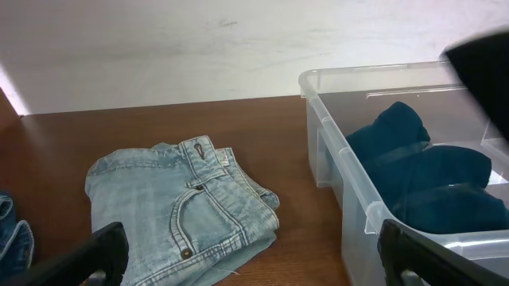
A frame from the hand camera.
distance, fingertips to the container near (348, 94)	31.0 centimeters
gripper approach offset of the teal garment near (430, 181)	14.1 centimeters
the teal garment near (430, 181) lateral offset from jaws	right by 17.5 centimeters
